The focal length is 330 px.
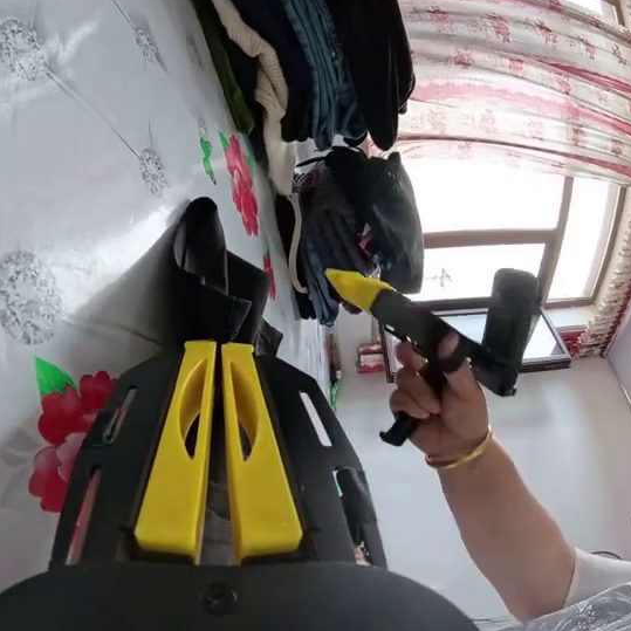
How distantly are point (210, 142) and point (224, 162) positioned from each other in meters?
0.049

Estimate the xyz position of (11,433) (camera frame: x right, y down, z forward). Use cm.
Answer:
(-10.4, 4.0, 7.6)

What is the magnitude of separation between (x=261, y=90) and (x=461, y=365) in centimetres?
47.9

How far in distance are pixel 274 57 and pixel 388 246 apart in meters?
0.478

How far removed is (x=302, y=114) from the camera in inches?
20.28

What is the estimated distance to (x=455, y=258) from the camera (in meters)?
2.622

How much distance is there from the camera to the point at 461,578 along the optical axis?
5.221 feet

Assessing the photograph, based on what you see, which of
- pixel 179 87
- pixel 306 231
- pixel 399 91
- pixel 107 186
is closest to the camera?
pixel 107 186

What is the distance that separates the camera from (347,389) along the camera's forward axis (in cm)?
277.8

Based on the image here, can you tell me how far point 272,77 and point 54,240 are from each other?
1.583ft

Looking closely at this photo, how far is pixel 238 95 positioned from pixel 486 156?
6.505ft

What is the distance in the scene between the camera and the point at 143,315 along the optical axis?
0.582 feet

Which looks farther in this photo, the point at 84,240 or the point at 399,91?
the point at 399,91

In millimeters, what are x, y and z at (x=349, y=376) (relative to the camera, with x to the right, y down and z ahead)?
(304, 515, 2863)

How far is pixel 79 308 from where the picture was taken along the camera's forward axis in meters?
0.123

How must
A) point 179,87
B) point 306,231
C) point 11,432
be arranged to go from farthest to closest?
point 306,231 > point 179,87 > point 11,432

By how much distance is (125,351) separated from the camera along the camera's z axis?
15.6 cm

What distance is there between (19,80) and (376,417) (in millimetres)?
2692

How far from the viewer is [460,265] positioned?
2.667 meters

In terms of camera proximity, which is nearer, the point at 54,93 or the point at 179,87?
the point at 54,93

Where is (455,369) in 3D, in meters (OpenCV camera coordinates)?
(0.115, 0.040, 0.259)

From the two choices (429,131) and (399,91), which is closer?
(399,91)

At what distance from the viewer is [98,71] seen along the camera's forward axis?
14.1 cm
